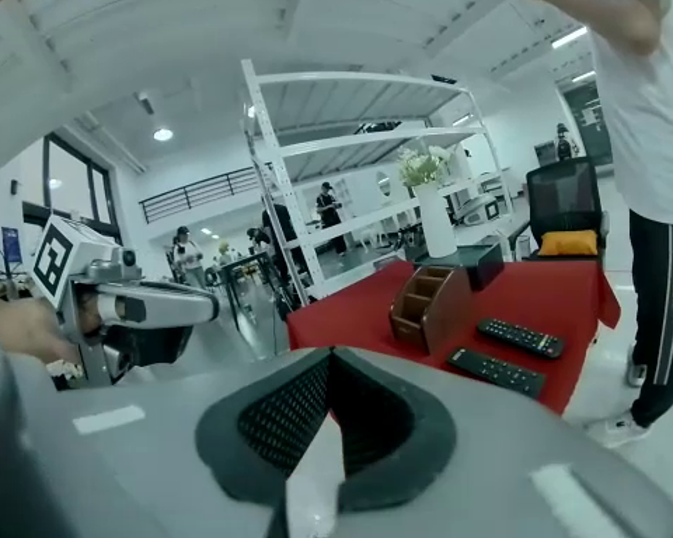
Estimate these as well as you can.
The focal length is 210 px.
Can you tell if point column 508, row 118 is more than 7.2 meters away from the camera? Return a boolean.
false

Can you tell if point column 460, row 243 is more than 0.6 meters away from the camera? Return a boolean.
true

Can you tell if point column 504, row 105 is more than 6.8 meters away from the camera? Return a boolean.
false

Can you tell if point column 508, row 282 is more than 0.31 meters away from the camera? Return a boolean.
true

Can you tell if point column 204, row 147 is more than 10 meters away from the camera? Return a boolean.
false

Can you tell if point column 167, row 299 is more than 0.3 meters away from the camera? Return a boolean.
false

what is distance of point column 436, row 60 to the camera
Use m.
1.98

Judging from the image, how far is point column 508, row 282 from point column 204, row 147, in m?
7.70

